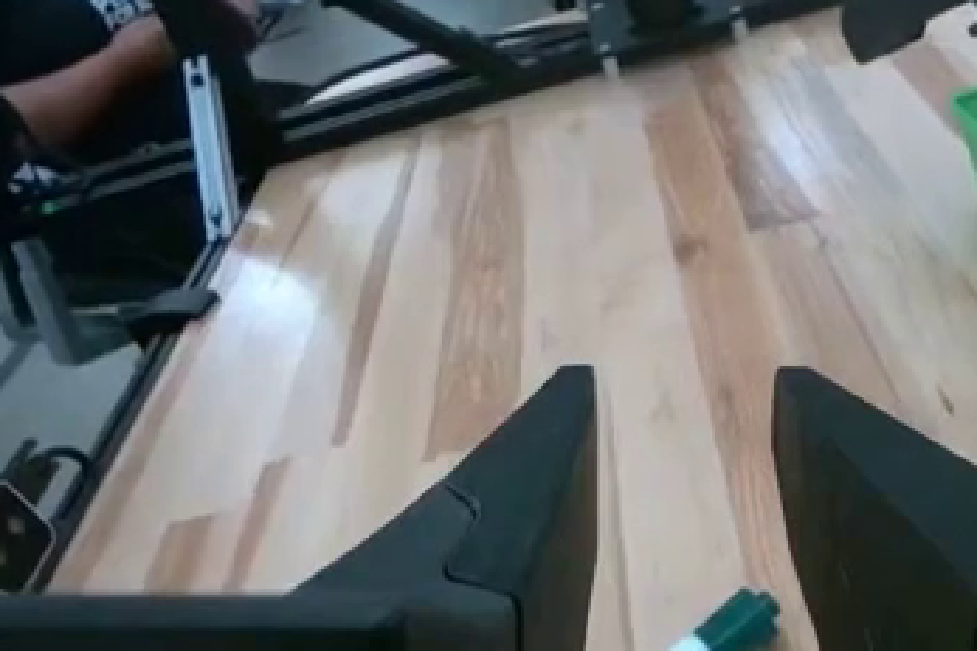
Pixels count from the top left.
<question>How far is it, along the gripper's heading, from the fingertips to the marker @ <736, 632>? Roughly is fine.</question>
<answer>I'd say 14 centimeters.</answer>
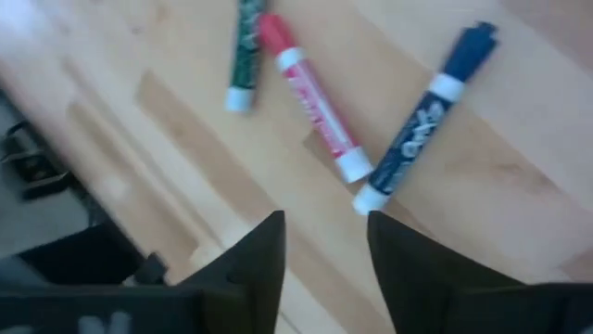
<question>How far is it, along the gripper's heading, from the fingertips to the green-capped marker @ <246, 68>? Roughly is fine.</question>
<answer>I'd say 12 centimeters.</answer>
